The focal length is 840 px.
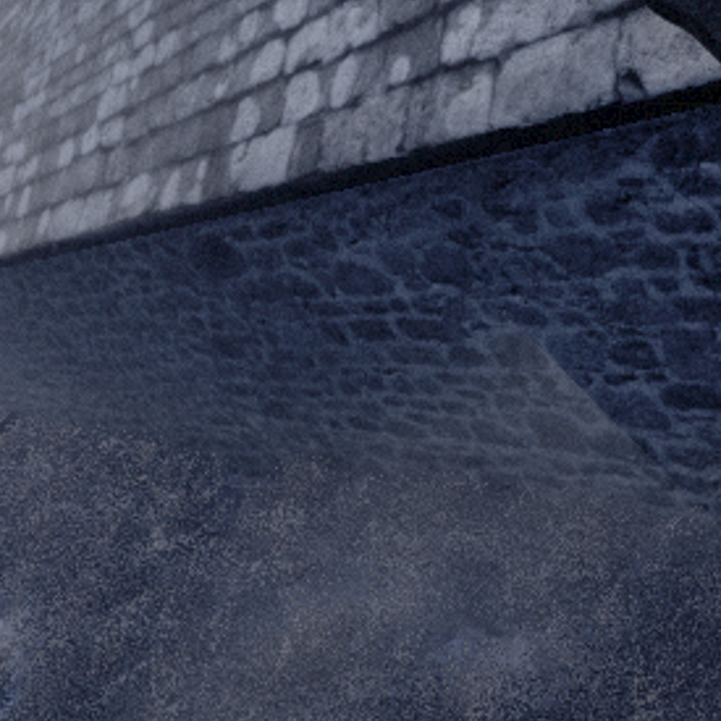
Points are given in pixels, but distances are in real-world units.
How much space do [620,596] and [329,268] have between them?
2439 millimetres

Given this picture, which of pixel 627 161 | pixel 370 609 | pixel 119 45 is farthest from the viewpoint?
pixel 119 45

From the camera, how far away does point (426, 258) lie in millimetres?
4470

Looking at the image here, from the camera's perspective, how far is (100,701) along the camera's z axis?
6562mm

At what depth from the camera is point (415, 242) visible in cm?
444

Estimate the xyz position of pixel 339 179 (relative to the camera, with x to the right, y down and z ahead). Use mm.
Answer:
(-94, -918, 4198)

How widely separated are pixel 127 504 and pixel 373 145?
6288 millimetres

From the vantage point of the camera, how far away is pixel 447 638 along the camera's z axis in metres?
5.47

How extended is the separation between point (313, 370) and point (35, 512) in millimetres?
4890

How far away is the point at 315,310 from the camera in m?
5.67

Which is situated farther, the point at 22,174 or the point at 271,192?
the point at 22,174

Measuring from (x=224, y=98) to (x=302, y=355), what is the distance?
1.91 metres

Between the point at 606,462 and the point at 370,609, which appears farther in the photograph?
the point at 370,609

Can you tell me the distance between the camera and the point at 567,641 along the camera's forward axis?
4661mm

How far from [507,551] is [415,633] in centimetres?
75

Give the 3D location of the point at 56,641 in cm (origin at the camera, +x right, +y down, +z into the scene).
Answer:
(-223, 203, 762)

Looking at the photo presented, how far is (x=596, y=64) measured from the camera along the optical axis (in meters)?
2.78

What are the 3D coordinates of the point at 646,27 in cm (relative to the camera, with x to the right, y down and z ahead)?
(97, -114, 261)

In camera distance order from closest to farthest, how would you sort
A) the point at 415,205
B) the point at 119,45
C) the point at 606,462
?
the point at 415,205
the point at 606,462
the point at 119,45

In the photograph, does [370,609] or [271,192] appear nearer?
[271,192]

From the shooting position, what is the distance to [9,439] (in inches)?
511

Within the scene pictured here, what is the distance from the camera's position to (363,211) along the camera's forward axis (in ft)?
15.0

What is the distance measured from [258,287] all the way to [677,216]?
3.43 m
